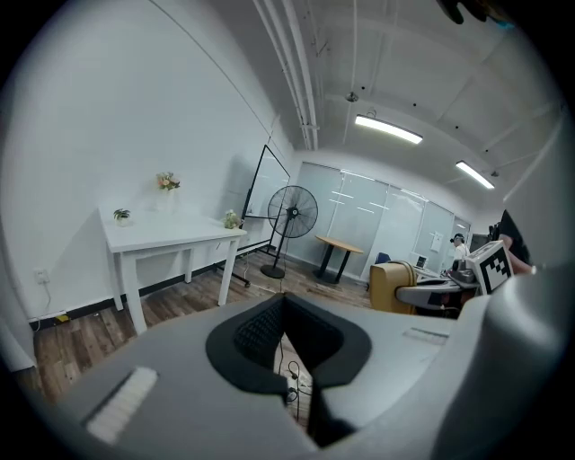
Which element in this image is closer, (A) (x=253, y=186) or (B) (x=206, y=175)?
(B) (x=206, y=175)

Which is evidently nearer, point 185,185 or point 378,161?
point 185,185

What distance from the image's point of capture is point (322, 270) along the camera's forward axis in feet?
8.568

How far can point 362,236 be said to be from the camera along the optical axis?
297.9 centimetres

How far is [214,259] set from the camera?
5.539 ft

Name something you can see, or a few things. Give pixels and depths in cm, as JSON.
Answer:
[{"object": "standing fan", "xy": [294, 214], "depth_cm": 200.1}]

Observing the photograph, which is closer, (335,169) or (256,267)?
(256,267)

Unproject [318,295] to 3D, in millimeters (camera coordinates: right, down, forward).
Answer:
(498, 988, 1867)

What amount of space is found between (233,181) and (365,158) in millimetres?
3198

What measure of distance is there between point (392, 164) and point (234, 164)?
3659 millimetres

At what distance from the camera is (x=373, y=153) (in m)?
2.841

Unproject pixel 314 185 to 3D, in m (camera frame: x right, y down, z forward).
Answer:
(0.721, -1.077, 3.239)

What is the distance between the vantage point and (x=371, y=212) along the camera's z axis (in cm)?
291.3

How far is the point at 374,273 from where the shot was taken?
23.1cm

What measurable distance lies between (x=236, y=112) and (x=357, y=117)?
1.897 metres

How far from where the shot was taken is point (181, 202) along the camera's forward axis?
102.2 cm

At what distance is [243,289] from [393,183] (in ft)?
12.713

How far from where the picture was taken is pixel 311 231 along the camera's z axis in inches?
129.19
